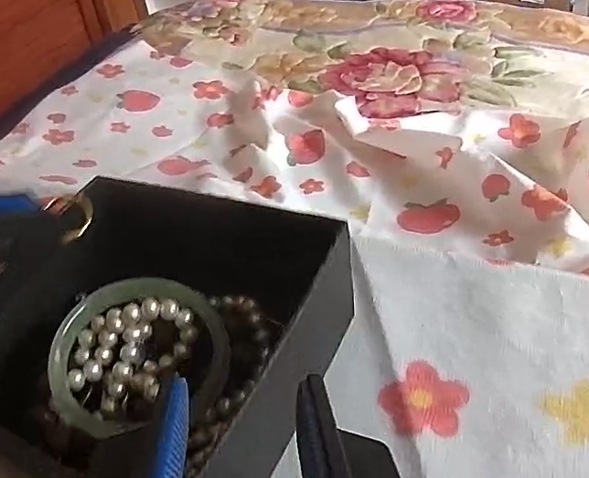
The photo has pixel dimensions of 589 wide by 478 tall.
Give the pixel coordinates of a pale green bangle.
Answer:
(71, 358)

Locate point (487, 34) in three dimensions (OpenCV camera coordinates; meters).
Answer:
(0.411, -0.428, 1.085)

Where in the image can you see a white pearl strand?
(135, 341)

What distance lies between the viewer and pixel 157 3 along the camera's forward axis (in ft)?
7.21

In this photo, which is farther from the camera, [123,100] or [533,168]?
[123,100]

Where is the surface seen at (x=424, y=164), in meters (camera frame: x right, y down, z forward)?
(0.170, -0.096, 0.717)

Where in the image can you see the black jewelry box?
(299, 277)

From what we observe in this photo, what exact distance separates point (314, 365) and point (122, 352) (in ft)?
0.24

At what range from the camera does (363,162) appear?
0.79 m

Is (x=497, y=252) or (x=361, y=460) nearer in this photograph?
(x=361, y=460)

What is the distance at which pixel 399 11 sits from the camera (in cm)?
120.2

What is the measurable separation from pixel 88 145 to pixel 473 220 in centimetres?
57.6

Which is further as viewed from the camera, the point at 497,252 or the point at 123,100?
the point at 123,100

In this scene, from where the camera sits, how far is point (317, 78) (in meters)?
1.03

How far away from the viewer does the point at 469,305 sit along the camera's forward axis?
0.797 ft

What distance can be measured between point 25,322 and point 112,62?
3.142 ft

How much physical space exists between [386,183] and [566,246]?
293 mm

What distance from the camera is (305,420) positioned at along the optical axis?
0.11 m

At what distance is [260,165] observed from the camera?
0.77m

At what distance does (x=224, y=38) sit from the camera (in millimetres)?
1176
